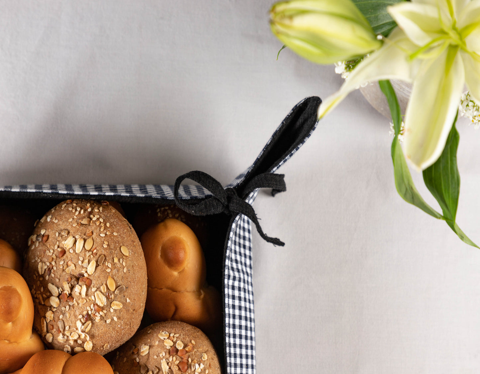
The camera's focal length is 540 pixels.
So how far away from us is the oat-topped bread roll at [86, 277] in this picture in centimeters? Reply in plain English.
From the lens, the oat-topped bread roll at [86, 277] is about 43.6 centimetres away.
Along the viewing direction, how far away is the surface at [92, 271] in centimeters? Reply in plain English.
The surface at [92, 271] appears at a camera distance of 43.6 centimetres.
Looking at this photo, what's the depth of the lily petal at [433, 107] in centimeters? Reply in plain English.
The lily petal at [433, 107] sits 31.1 centimetres from the camera.
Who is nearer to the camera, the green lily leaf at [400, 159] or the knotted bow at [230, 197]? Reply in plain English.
The green lily leaf at [400, 159] and the knotted bow at [230, 197] differ in depth, and the closer of them is the green lily leaf.
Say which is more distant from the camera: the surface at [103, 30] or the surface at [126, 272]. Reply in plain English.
Checking the surface at [103, 30] against the surface at [126, 272], the farther from the camera turns out to be the surface at [103, 30].
